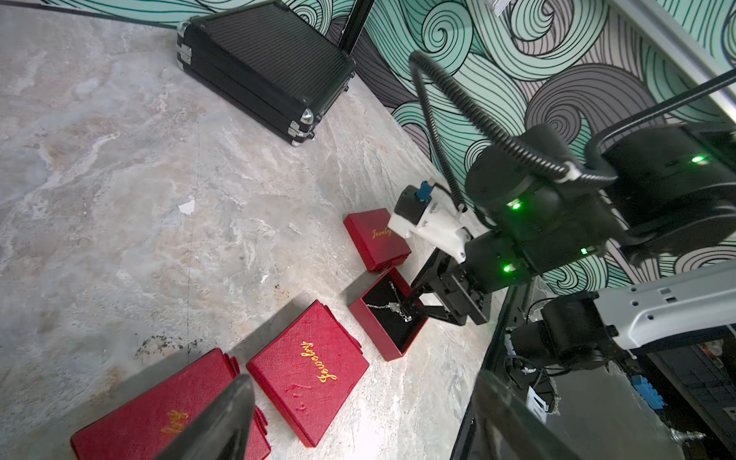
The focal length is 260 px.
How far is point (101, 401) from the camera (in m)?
0.19
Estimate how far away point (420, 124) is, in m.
0.72
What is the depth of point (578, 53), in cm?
49.8
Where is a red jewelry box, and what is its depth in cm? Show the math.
Position in the image: (310, 366)
Endpoints: (279, 336), (342, 405)
Size in the image = sqrt((342 - 279)**2 + (405 - 336)**2) = 93 px
Real size ~ 8.2 cm
Depth = focal length * real size / size in the image = 260 * 8.2 / 93 = 22.9 cm
